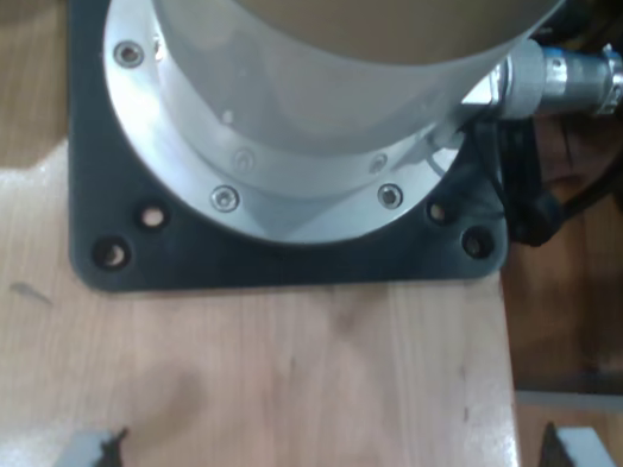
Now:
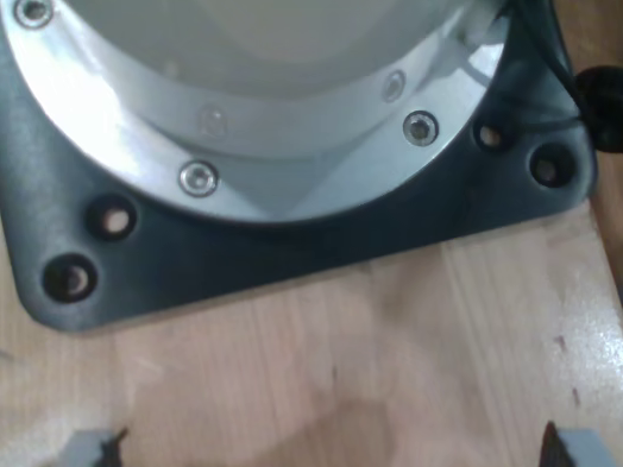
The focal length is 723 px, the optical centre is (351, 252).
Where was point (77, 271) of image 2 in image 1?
[116, 249]
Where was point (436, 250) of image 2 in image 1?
[384, 287]
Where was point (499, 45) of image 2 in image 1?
[455, 150]
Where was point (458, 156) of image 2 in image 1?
[413, 220]
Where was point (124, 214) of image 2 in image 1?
[159, 214]
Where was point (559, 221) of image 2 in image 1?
[476, 284]
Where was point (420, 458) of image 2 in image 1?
[343, 439]
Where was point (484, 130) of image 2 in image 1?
[434, 206]
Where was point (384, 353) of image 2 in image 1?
[332, 355]
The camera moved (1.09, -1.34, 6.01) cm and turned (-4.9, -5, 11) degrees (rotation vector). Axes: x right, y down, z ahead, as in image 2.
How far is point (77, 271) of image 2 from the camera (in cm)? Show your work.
Same point in image 1: (116, 249)
Lens distortion: small
With the camera's turn undone = (116, 249) rotated by (4.9, 5, -11) degrees = (181, 226)
Disparity in x = 181 - 77 = 104 px
Pixels from centre = 181 - 351 = -170 px
Depth = (focal length * move right - pixels from centre * move ahead) / disparity = (723 * 1.09 - (-170) * 6.01) / 104 = (788.07 - (-1021.7)) / 104 = 1809.77 / 104 = 17.4 cm
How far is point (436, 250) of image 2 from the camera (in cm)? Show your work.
Same point in image 1: (384, 287)
Lens distortion: small
With the camera's turn undone = (384, 287) rotated by (4.9, 5, -11) degrees = (447, 212)
Disparity in y = 212 - 250 = -38 px
Pixels from centre = 212 - 252 = -40 px
Depth = (focal length * move down - pixels from centre * move ahead) / disparity = (723 * (-1.34) - (-40) * 6.01) / (-38) = (-968.82 - (-240.4)) / (-38) = -728.42 / (-38) = 19.2 cm
